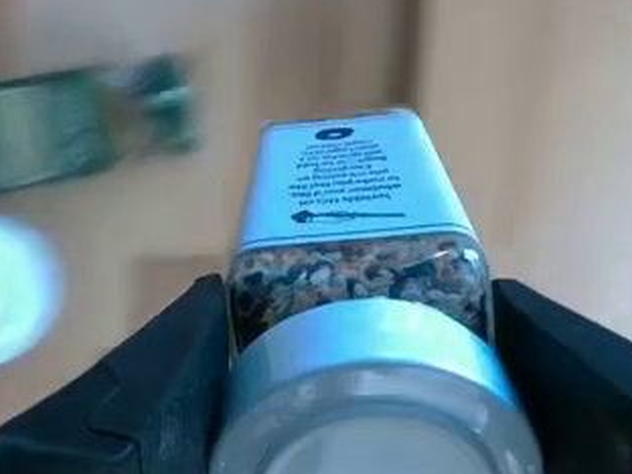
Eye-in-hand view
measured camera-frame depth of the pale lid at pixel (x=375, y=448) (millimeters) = 81
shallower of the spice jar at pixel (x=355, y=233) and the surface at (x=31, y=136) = spice jar at pixel (x=355, y=233)
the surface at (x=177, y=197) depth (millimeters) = 305
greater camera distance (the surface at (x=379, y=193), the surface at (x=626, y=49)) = surface at (x=626, y=49)
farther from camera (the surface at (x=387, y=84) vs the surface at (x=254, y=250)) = surface at (x=387, y=84)
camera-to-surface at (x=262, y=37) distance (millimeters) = 304
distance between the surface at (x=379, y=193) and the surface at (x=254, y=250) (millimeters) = 25
